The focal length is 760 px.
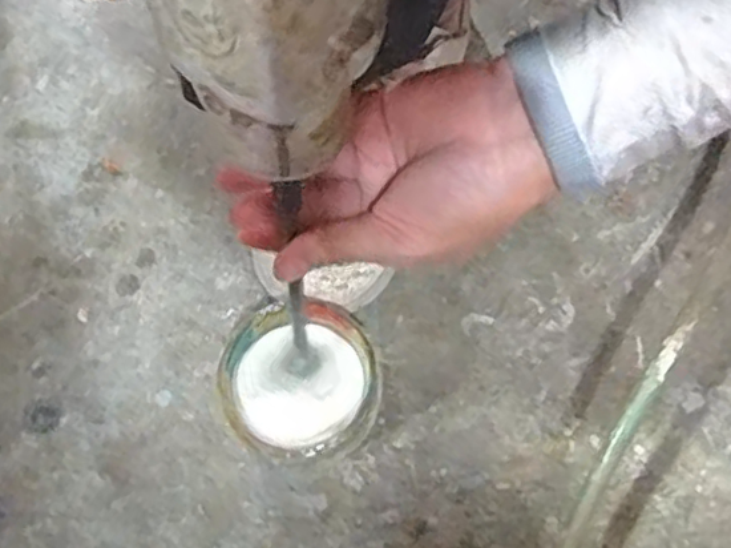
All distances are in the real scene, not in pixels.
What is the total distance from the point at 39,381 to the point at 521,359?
277 millimetres

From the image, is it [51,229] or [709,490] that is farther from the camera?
[51,229]

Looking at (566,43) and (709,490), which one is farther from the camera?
(709,490)

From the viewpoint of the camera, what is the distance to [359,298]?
1.403ft

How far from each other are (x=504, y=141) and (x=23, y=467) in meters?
0.324

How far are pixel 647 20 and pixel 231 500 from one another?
1.017ft

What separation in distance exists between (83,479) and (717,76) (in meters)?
0.364

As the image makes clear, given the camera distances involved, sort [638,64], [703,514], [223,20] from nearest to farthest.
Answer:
[223,20]
[638,64]
[703,514]

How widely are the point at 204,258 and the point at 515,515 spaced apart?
0.230 meters

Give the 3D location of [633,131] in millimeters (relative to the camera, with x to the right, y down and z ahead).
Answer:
(89, -47, 251)

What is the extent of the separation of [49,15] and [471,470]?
1.338 feet

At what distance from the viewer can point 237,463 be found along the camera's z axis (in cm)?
41.7

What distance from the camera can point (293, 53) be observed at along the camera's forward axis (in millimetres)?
188

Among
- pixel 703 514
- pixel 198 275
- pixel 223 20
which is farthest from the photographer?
pixel 198 275

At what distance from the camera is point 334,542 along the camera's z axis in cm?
40.1

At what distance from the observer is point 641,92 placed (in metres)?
0.247

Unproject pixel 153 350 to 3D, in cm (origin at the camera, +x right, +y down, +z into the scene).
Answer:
(-12.3, 4.4, 43.9)

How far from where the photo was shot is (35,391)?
433 millimetres

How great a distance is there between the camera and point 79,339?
44.2cm

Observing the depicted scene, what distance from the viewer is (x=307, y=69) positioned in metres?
0.197

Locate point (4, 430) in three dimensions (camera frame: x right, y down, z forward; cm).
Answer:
(-20.3, 8.8, 42.7)

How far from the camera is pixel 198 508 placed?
1.341 ft

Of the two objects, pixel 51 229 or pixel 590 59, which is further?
pixel 51 229
